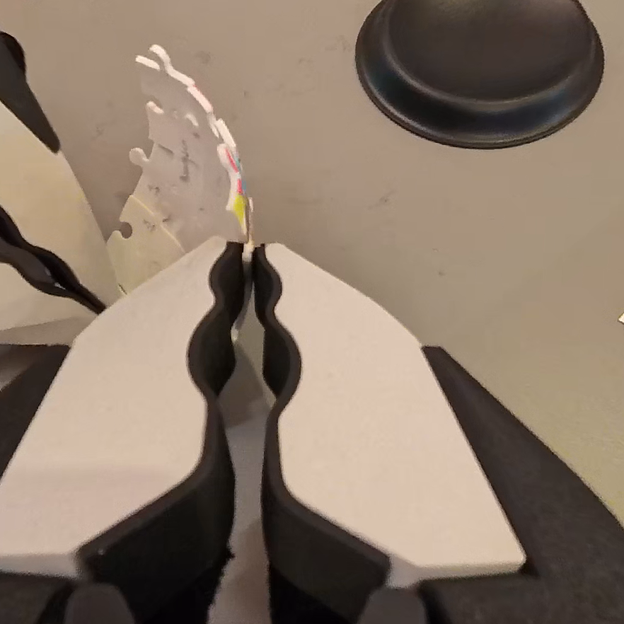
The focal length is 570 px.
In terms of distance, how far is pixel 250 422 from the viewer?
17.6cm

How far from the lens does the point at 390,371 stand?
3.62 inches

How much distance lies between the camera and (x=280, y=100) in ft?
0.730

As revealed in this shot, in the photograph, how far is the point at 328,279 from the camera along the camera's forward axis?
4.40 inches

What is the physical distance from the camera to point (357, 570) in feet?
0.223

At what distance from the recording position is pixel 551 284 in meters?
0.193

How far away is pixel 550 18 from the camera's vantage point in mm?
217

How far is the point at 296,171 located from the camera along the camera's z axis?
21.0 centimetres

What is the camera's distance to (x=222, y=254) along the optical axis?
117 mm
